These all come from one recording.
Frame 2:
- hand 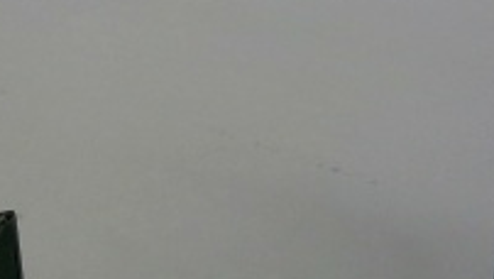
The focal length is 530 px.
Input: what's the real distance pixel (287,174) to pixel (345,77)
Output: Around 6.5 cm.
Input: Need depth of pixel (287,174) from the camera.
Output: It's about 19.3 cm away.
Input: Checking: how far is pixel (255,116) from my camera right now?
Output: Depth: 21.8 cm.
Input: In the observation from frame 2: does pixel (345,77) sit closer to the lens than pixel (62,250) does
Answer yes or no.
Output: No.
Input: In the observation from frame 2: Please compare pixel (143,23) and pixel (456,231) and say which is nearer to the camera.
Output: The nearer one is pixel (456,231).
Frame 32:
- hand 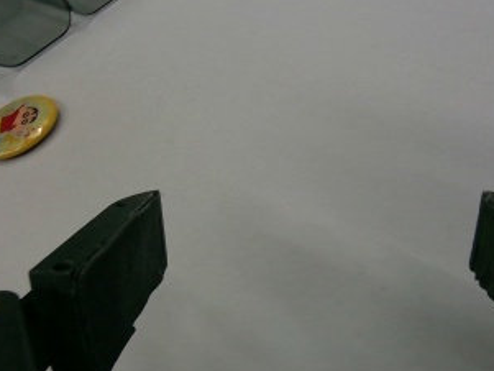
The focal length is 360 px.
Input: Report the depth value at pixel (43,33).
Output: Estimated at 24.0 cm.
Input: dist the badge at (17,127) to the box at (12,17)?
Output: Somewhere around 7.7 cm.
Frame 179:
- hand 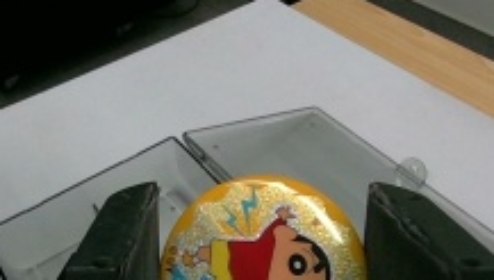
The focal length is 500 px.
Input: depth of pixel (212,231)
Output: Maybe 8.7 cm.
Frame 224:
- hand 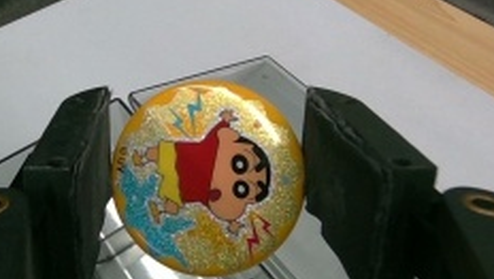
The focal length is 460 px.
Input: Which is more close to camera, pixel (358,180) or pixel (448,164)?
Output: Pixel (358,180) is closer to the camera.
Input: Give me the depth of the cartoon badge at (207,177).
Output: 8.6 cm, roughly.
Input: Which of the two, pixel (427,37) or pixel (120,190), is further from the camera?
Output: Pixel (427,37) is deeper.
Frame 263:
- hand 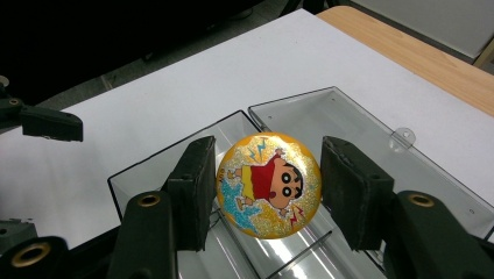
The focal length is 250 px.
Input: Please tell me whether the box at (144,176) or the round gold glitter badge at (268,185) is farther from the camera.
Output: Looks like the box.
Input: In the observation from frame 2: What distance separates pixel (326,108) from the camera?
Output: It's about 22.1 cm away.
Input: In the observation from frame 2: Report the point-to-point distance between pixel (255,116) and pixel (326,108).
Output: Roughly 2.9 cm.
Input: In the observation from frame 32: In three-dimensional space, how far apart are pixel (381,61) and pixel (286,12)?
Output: Approximately 7.4 cm.
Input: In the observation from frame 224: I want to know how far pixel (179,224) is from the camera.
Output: Approximately 8.6 cm.
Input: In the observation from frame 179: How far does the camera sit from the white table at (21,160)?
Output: It's roughly 35.3 cm from the lens.
